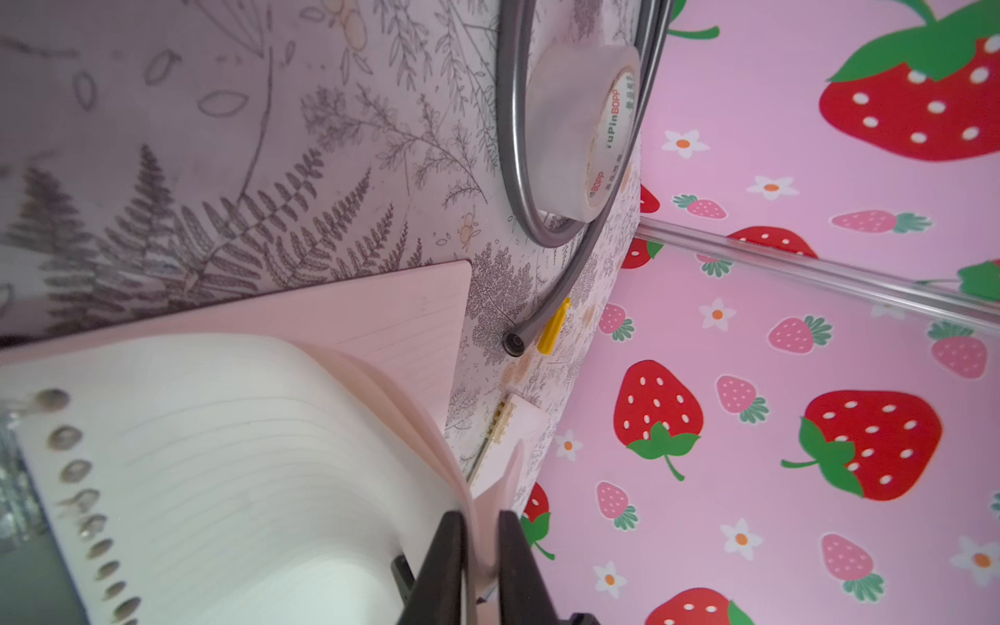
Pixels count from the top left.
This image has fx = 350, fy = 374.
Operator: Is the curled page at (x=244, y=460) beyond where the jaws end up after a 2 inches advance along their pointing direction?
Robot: no
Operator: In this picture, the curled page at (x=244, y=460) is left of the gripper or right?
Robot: left
